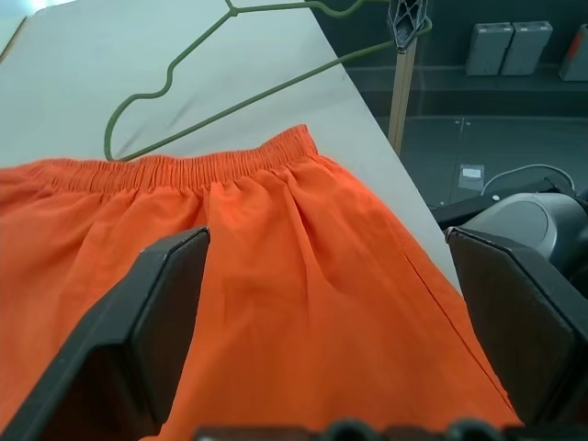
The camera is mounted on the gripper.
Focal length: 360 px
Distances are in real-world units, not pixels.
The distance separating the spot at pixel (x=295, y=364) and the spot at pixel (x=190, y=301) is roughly 9 centimetres.
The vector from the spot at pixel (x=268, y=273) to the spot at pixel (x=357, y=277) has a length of 5 centimetres.
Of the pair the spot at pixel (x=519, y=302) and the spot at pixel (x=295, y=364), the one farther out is the spot at pixel (x=295, y=364).
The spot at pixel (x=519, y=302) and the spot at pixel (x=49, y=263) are 24 centimetres apart.
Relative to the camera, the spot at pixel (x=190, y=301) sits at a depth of 9 centimetres.
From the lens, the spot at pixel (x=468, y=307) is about 10 centimetres away.
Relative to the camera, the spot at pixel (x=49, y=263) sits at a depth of 21 centimetres.
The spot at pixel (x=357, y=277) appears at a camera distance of 17 centimetres.
